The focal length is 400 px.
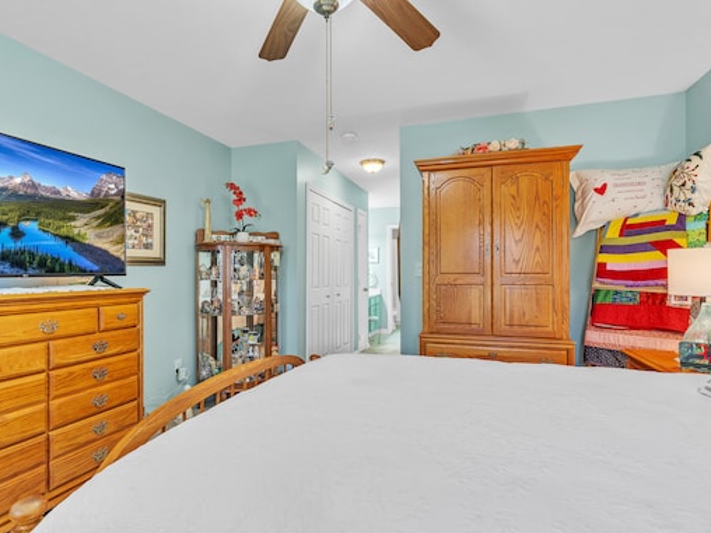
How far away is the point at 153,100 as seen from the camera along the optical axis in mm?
2954

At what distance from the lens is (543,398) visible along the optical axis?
1286 mm

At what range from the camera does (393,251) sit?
7756 millimetres

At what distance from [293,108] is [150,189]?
4.33 feet

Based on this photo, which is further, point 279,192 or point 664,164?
point 279,192

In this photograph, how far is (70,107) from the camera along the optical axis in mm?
2478

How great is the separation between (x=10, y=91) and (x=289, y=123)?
196cm

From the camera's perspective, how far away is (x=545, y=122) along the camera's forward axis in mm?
3359

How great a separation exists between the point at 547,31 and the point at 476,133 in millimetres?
1251

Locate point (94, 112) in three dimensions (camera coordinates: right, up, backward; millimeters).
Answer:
(-1808, 1061, -2640)

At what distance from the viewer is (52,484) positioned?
1.79m

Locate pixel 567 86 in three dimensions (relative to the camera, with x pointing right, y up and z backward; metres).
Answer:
(1.48, 1.28, -2.95)

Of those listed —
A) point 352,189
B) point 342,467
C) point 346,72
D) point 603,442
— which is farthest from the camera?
point 352,189

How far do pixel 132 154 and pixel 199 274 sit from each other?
117 centimetres

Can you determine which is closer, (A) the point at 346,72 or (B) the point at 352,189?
(A) the point at 346,72

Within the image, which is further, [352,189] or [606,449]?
[352,189]

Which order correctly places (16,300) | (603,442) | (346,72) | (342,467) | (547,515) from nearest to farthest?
(547,515), (342,467), (603,442), (16,300), (346,72)

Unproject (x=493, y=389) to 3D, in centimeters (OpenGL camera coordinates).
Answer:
(45, -41, -137)

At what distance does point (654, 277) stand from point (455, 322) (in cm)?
133

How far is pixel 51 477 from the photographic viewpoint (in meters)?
1.79

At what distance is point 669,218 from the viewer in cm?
284

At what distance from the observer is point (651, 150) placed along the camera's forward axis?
3.17 meters

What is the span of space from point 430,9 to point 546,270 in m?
1.74
